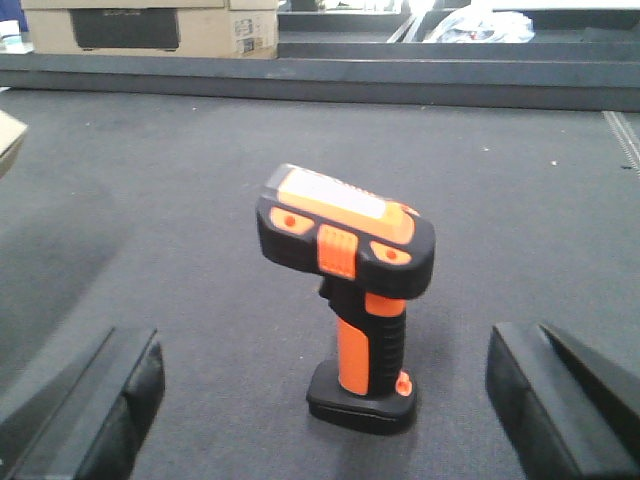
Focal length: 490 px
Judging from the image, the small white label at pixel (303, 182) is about 6 centimetres long.
